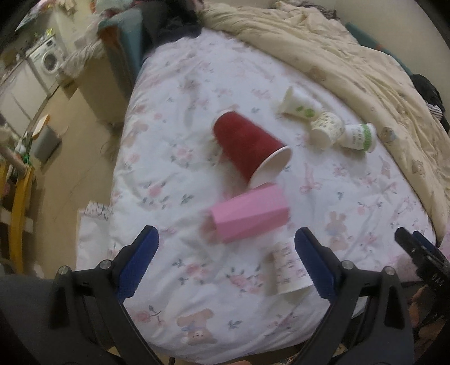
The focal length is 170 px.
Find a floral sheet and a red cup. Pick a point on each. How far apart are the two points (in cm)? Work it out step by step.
Floral sheet: at (205, 303), depth ≈ 19.3 cm
Red cup: at (258, 155), depth ≈ 22.3 cm
Offset across the image ≈ 21.5 cm
Depth offset = 22.3 − 19.3 = 3.0 cm
Straight-line distance = √(offset across the image² + depth offset²) = √(21.5² + 3.0²) = 21.7 cm
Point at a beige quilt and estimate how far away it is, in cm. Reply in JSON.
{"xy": [339, 56], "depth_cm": 50.4}
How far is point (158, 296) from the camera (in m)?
0.186
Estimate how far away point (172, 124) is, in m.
0.320
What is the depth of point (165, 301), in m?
0.185
